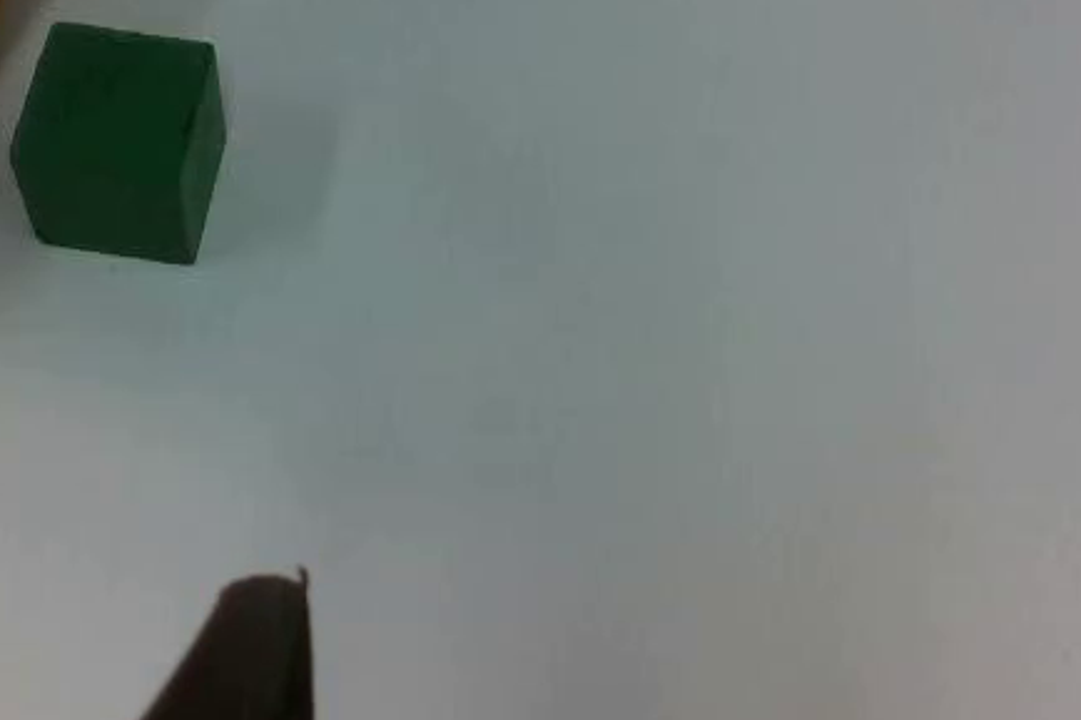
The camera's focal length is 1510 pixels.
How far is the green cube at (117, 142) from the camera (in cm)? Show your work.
Actual size: about 6.4 cm
Edge pixels: (102, 250), (134, 35)
Size in the image = sqrt((134 - 102)^2 + (250 - 35)^2) = 217 px
Depth = focal length * actual size / size in the image = 1510 * 6.4 / 217 = 44.5 cm
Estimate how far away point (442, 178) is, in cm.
47.3
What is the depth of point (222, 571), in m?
0.407
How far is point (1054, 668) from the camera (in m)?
0.396
